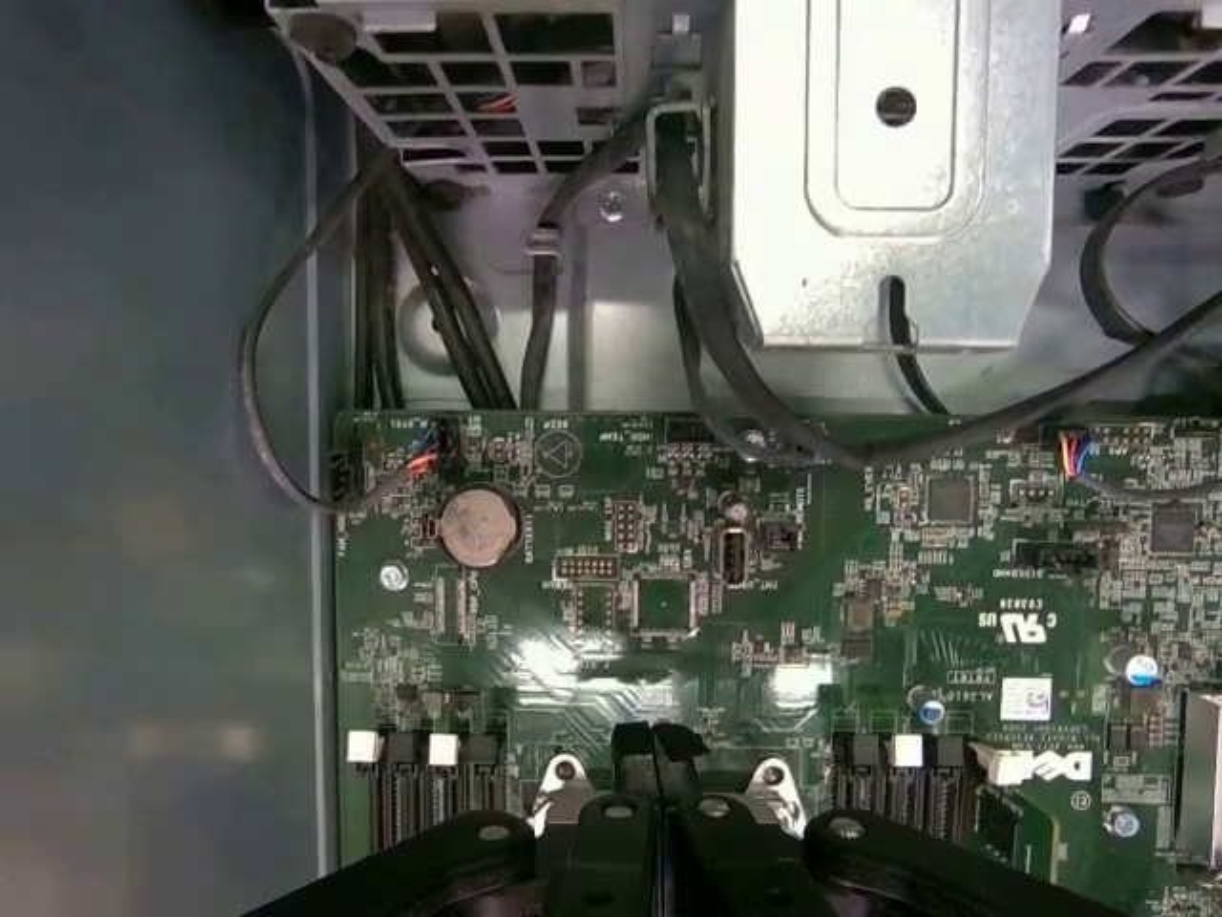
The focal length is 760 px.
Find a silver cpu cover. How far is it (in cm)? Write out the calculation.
Location: (888, 125)
Opposite edges: (718, 174), (1053, 174)
Size in pixels = 1053 - 718 = 335 px
True size ≈ 5.0 cm
Distance from the camera = focal length * true size / size in pixels = 760 * 5.0 / 335 = 11.3 cm
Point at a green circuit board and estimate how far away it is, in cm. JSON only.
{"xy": [961, 600], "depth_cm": 19.8}
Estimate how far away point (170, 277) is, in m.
0.13
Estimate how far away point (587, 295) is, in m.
0.21
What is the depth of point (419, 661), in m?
0.20
